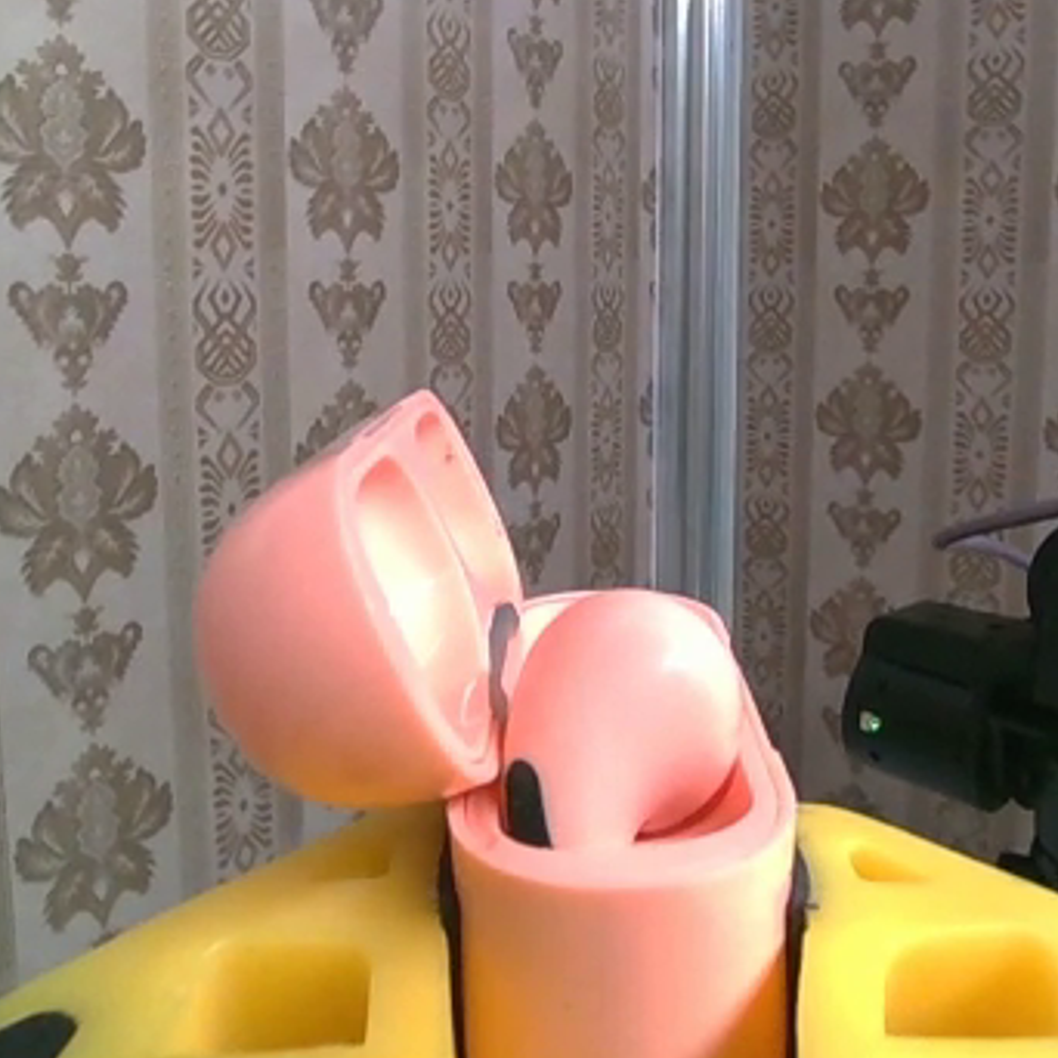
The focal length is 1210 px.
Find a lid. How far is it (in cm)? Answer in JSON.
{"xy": [344, 620], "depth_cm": 6.3}
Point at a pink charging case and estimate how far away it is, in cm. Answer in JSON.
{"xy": [620, 957], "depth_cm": 6.4}
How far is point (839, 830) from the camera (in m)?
0.082
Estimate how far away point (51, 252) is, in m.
0.443
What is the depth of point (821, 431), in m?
0.762
